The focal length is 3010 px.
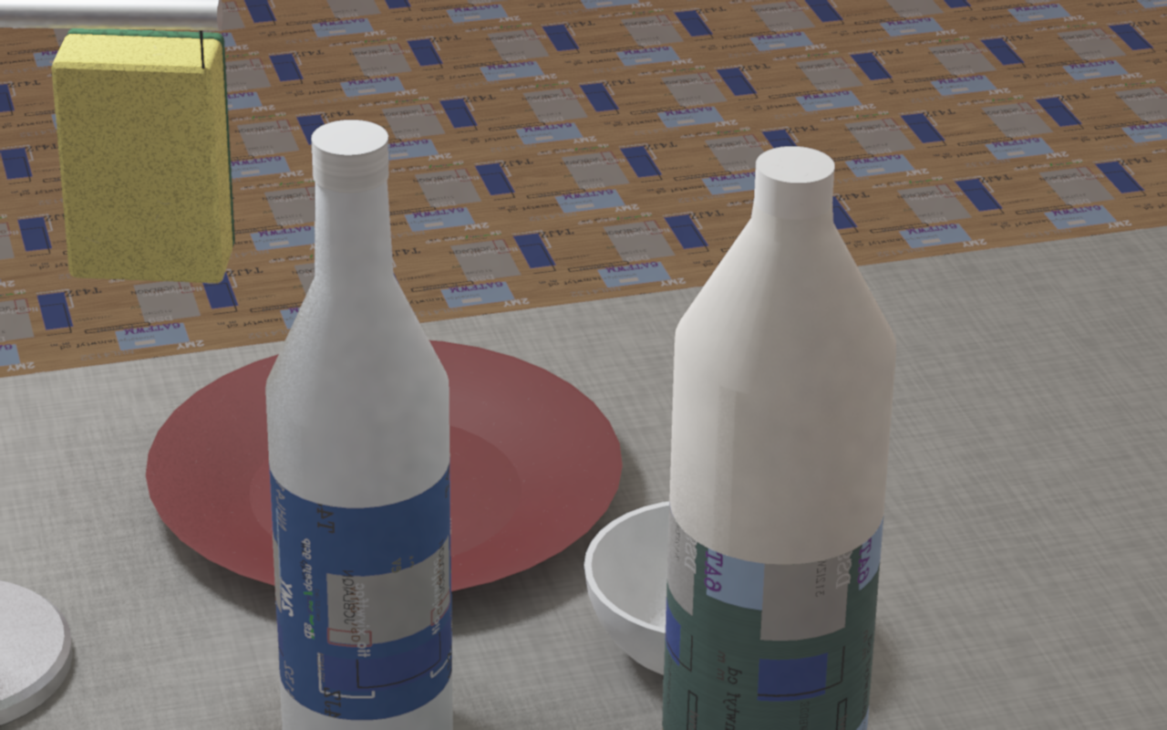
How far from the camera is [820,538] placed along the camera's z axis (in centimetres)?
119.6

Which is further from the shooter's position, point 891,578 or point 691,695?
point 891,578

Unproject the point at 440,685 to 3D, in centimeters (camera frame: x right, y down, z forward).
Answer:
(-6.2, 14.0, 131.2)

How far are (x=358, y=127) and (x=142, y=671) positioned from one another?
0.323 meters

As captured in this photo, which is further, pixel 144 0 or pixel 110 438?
pixel 110 438

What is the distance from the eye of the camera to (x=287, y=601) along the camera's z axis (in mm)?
1282

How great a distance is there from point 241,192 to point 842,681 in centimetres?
241.2

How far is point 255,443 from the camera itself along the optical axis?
154.4 cm

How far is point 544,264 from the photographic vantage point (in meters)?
3.435

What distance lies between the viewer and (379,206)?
120.0 cm

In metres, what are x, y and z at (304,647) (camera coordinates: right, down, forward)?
(-0.119, 0.120, 1.286)

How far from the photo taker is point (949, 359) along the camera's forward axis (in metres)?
1.638

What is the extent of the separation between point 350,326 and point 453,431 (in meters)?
0.353

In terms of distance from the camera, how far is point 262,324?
3.311m

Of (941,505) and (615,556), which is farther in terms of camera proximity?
(941,505)

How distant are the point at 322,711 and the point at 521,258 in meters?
2.165

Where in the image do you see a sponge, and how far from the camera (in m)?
(144, 154), 1.244 m

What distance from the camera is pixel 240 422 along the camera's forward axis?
1.551 m
